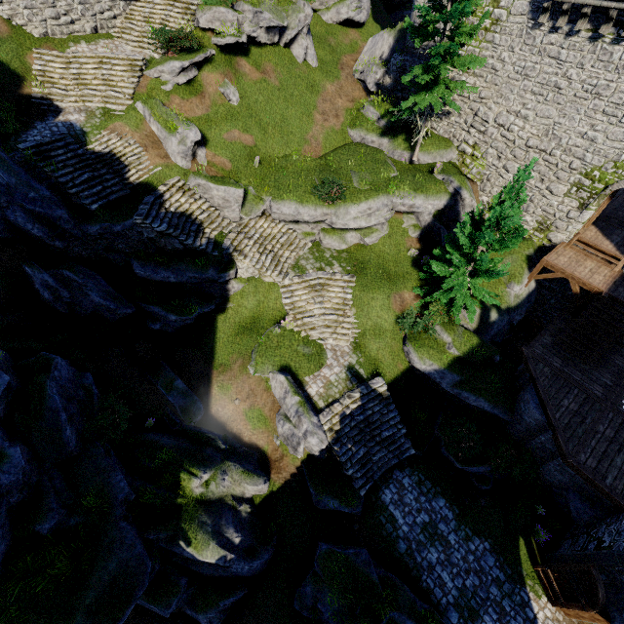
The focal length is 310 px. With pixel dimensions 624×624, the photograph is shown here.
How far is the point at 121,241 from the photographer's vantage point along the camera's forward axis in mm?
15430

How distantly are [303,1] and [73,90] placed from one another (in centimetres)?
1497

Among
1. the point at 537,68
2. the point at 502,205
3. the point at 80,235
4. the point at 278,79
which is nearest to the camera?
the point at 502,205

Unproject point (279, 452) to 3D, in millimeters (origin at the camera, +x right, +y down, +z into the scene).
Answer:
(-1602, 6911, 15305)

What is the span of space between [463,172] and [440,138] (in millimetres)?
2621

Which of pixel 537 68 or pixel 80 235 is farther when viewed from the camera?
pixel 537 68

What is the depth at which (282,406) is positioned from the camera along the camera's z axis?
1497 centimetres

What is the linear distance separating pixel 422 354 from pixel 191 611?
14.4m

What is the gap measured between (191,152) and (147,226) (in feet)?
17.3

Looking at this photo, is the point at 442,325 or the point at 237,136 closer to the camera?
the point at 442,325

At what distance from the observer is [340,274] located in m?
17.8

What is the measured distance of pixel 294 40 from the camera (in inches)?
822

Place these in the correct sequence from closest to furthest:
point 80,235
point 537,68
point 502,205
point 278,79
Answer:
1. point 502,205
2. point 80,235
3. point 537,68
4. point 278,79

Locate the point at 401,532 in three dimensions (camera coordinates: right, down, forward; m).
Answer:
(3.95, 9.78, 13.82)

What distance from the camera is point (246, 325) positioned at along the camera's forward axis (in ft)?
57.6

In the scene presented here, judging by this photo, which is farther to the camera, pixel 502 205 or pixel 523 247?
pixel 523 247

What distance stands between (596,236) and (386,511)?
1892 centimetres

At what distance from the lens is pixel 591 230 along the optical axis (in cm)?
1820

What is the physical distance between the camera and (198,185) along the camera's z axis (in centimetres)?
1711

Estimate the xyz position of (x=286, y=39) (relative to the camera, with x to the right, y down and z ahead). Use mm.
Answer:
(-1687, -17796, 20375)

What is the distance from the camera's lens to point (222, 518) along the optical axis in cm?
1245

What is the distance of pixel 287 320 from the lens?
17.1 meters

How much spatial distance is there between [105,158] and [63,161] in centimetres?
180
